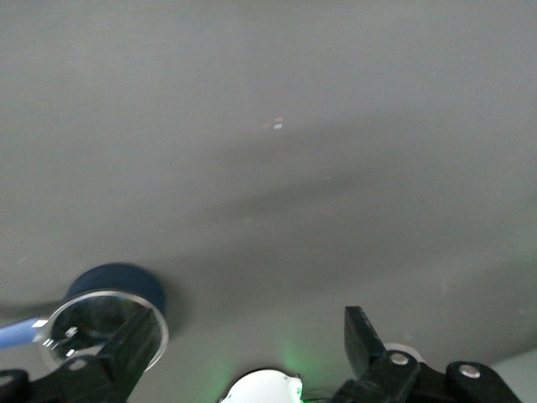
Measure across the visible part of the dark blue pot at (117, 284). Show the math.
True size ~ 14.0 cm
Opposite edges: (75, 280), (164, 291)
Size in the image = sqrt((164 - 75)**2 + (291 - 280)**2) = 90 px
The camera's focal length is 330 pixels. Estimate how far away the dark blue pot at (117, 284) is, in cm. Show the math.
Distance = focal length * true size / size in the image = 330 * 14.0 / 90 = 51.3 cm
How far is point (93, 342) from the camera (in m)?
0.499
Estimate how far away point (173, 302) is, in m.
0.586
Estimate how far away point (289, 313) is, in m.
0.657
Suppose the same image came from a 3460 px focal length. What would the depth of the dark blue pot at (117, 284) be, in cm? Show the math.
Distance = focal length * true size / size in the image = 3460 * 14.0 / 90 = 538.2 cm
